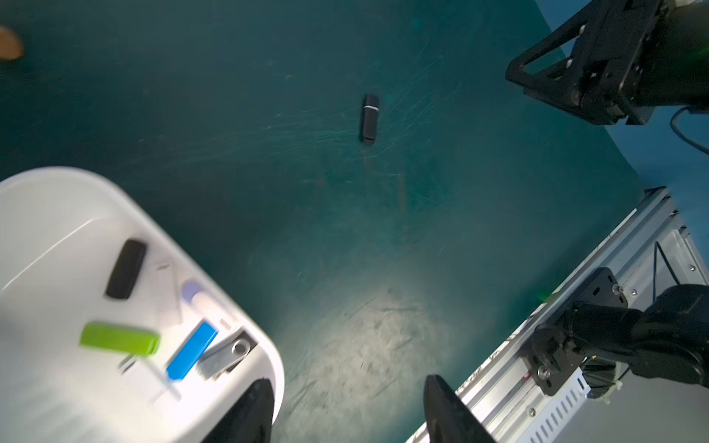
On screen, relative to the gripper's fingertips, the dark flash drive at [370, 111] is higher.
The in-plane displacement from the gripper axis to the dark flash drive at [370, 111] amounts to 2.4 centimetres to the right and 7.4 centimetres up.
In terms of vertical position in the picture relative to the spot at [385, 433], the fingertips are further up.
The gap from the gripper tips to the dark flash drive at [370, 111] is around 27.9 centimetres.
